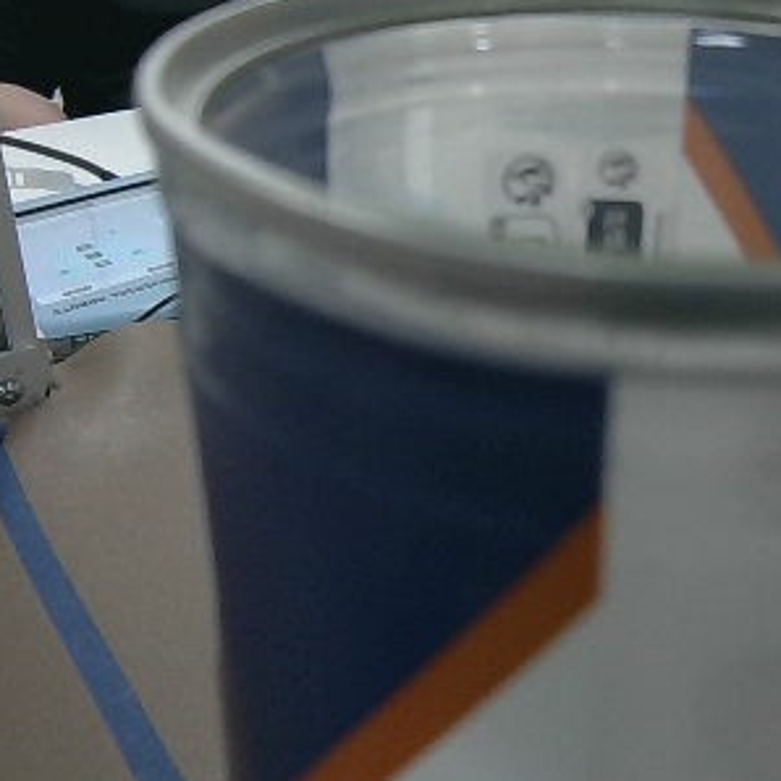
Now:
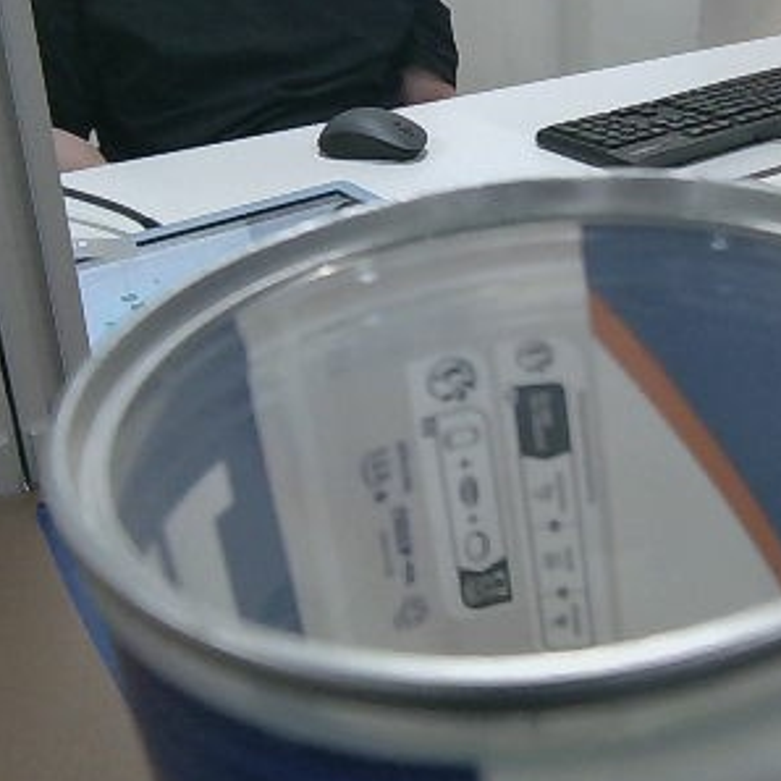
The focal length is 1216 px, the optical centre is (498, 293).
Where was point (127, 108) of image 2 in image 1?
[90, 66]
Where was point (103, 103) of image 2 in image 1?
[66, 60]
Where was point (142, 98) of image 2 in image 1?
[106, 55]
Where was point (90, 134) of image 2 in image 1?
[53, 93]
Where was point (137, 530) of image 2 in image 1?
moved
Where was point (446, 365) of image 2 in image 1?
moved
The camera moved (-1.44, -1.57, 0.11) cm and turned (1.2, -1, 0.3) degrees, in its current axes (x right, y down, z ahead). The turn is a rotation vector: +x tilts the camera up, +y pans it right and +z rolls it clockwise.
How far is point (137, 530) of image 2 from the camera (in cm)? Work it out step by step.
In image 1: it moved, so can't triangulate
Depth ≈ 14.4 cm
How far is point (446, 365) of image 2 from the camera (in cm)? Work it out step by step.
In image 1: it moved, so can't triangulate
Depth ≈ 17.7 cm
